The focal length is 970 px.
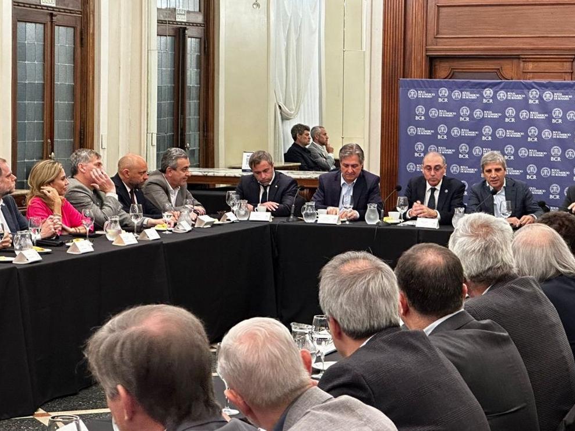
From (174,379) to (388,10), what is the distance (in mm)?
7810

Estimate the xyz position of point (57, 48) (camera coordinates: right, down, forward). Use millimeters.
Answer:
(-2024, -1468, 8528)

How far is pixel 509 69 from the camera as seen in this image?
8833mm

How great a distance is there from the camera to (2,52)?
7763 millimetres

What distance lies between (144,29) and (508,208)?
4.53 metres

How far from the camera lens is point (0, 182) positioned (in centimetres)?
553

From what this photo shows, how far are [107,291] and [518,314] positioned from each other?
2.82m

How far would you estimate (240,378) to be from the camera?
183cm

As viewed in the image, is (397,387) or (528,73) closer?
(397,387)

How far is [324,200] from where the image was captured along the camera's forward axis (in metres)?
7.28

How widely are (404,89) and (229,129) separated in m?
2.44

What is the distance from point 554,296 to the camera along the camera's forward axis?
3221 mm

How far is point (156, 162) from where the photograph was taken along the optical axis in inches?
383

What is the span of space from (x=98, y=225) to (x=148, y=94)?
3.57m

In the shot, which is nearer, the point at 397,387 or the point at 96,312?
the point at 397,387

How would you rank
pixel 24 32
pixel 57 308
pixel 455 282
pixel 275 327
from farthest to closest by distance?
pixel 24 32 > pixel 57 308 > pixel 455 282 > pixel 275 327

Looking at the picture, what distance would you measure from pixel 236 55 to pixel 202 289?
493 centimetres

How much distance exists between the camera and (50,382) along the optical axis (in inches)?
190

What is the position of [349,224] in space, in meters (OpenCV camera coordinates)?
(0.42, 0.06, 6.54)

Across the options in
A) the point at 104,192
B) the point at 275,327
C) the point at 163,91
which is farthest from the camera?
the point at 163,91

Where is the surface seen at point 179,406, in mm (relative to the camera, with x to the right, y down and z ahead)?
(-184, 324, 1651)

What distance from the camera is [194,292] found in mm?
5950

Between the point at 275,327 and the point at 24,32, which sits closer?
the point at 275,327
